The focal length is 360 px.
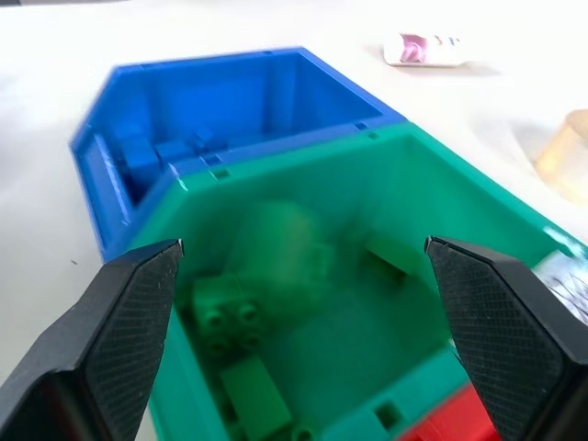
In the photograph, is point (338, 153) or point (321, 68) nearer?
point (338, 153)

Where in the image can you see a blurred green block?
(276, 234)

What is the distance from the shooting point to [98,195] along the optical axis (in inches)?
7.89

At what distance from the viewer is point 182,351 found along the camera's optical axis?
120 mm

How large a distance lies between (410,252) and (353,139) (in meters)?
0.08

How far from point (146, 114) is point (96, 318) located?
21.7 centimetres

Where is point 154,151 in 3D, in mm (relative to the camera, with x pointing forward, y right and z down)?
(239, -88, -45)

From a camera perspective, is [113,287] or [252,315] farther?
[252,315]

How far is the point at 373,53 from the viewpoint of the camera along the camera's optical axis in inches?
20.75

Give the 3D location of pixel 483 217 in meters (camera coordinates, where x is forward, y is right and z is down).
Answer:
(0.187, 0.101, -0.001)

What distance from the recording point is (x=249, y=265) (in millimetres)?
179

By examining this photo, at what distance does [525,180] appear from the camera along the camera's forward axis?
0.33 meters

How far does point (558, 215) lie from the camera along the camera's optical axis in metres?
0.30

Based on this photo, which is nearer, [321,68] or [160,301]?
[160,301]

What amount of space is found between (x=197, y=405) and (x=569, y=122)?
0.40m

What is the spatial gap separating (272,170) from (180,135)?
0.429 ft

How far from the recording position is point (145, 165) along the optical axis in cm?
22.8

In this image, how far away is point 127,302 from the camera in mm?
67
